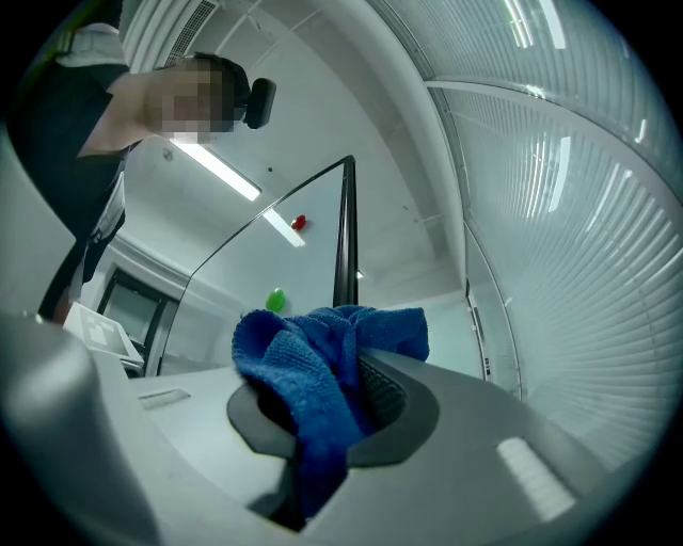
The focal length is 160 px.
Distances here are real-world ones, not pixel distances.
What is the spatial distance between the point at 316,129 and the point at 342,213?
1.79 meters

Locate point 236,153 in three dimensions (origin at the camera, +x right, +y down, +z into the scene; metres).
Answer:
(-1.228, -1.411, 1.496)

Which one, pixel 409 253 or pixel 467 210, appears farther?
pixel 409 253

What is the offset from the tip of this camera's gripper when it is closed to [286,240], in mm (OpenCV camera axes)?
(-82, -104, 159)

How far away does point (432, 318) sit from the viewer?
2321mm

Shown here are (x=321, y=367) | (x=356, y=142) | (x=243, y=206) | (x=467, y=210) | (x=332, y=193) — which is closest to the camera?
(x=321, y=367)

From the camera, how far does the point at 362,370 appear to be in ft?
0.27

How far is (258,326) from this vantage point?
89 mm

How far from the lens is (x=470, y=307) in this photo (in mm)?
2056

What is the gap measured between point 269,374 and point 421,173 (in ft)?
7.02

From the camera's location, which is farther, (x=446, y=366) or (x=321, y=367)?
(x=446, y=366)

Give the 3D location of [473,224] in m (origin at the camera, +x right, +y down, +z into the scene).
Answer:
(1.012, -0.345, 0.986)

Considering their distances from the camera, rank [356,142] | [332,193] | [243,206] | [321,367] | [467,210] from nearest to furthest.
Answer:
[321,367] → [332,193] → [467,210] → [356,142] → [243,206]

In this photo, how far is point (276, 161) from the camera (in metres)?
1.62

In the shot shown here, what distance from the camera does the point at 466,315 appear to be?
2.04 meters

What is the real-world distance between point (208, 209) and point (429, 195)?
316.2 cm

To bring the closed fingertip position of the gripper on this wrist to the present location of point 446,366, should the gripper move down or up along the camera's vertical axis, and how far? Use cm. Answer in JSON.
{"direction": "down", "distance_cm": 133.1}

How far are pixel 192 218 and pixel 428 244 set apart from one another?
3.74 metres

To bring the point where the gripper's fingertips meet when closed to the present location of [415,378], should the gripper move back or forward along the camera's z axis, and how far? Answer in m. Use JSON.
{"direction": "back", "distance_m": 0.047}

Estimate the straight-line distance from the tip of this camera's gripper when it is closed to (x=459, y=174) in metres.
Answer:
1.22

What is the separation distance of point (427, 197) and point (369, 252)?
1.22 meters

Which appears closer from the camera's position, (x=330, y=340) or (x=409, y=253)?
(x=330, y=340)

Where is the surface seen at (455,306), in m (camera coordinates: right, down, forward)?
(1.844, 0.576, 2.207)

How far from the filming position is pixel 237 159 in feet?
5.12

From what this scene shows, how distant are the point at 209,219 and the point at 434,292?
12.773ft

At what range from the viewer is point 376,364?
76 millimetres

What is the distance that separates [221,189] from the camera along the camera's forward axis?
70.13 inches
